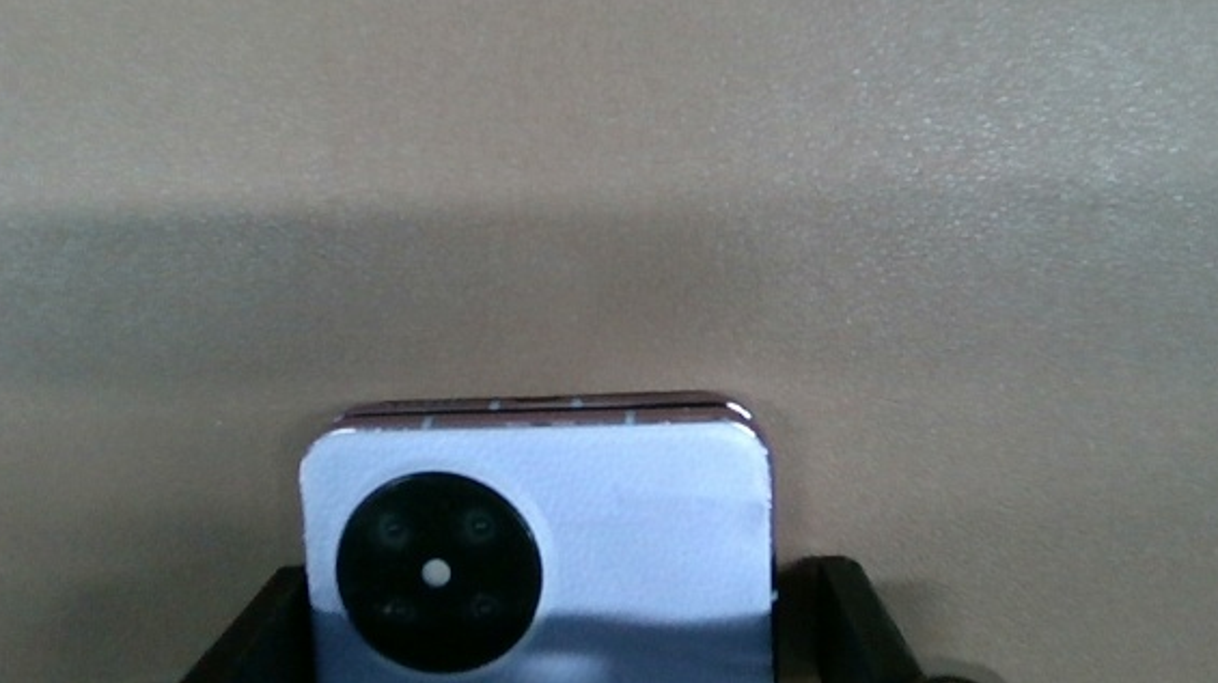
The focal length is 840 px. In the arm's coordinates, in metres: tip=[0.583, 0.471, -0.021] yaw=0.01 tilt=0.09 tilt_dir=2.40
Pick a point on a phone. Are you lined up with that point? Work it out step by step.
Phone: at (540, 606)
Going straight down, the gripper lands at: (571, 578)
Gap right in the image ~ -0.001 m
Gap up in the image ~ 0.009 m (measured in the arm's xy plane; from this camera angle, the point appears below the landing spot)
Image right, in the arm's axes = (cos(yaw), sin(yaw)) = (cos(0.01), sin(0.01)) = (1.000, 0.010)
Image up, in the arm's axes = (-sin(yaw), cos(yaw)) = (-0.010, 1.000)
Move = gap right * image right + gap up * image up = -0.001 * (1.000, 0.010) + 0.009 * (-0.010, 1.000) = (-0.001, 0.009) m
Goal = tip + move = (0.583, 0.471) + (-0.001, 0.009) = (0.582, 0.480) m
Distance to move = sqrt((-0.001)**2 + 0.009**2) = 0.009 m
Lined up (within 0.02 m)? 0.009 < 0.02, so yes
